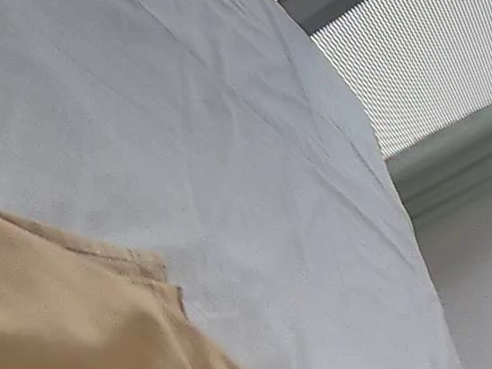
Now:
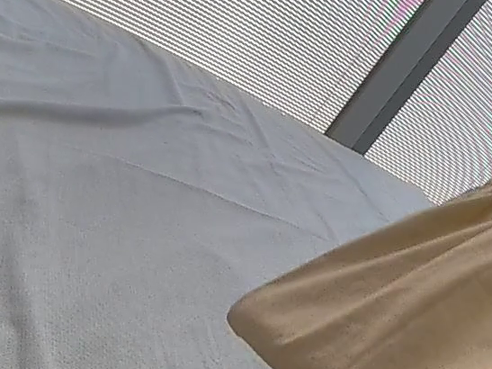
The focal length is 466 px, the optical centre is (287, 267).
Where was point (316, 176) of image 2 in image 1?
[236, 14]
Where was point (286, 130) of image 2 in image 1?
out of view
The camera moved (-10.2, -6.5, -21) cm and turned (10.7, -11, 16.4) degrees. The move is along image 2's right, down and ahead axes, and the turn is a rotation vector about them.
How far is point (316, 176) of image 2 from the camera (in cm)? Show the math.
Same point in image 1: (236, 14)
Lens distortion: too large to triangulate
Depth by eye ≈ 99.5 cm
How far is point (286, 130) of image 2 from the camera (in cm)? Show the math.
Same point in image 1: out of view, so can't triangulate
Depth by eye ≈ 115.4 cm
